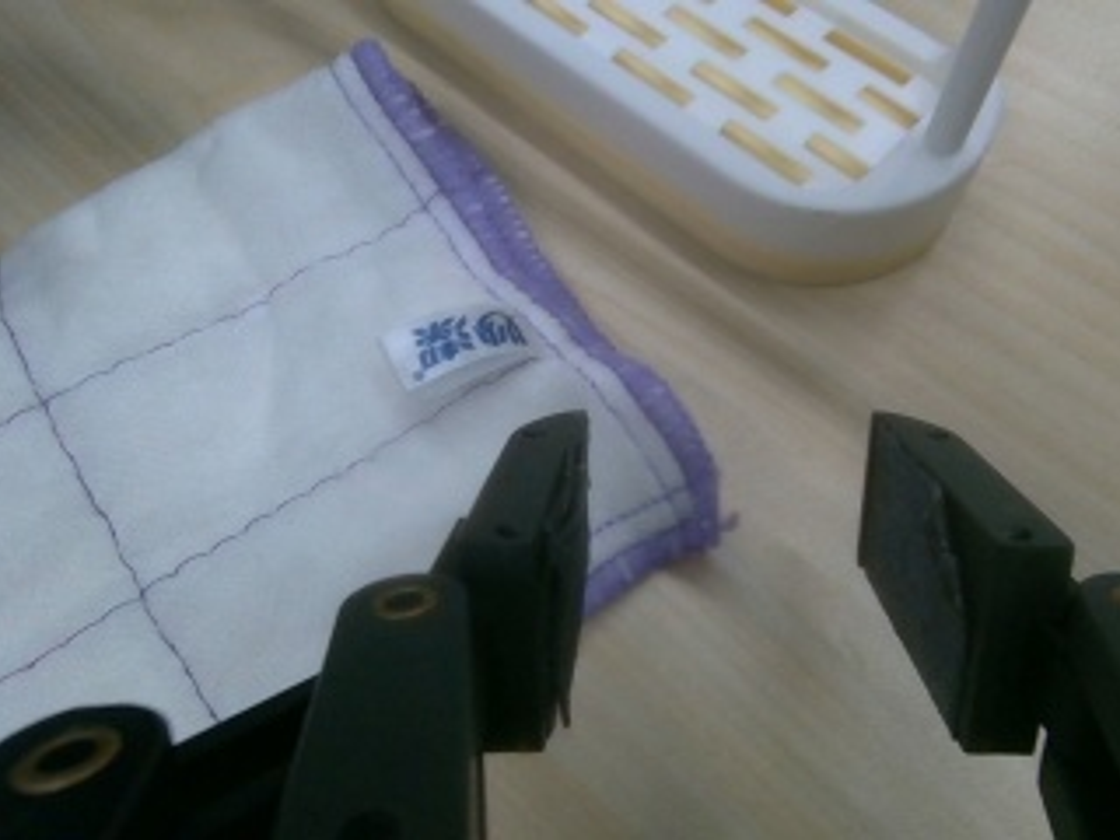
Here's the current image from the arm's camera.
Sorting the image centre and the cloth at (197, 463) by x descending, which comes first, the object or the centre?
The centre
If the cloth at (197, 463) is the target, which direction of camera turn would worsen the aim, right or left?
Right
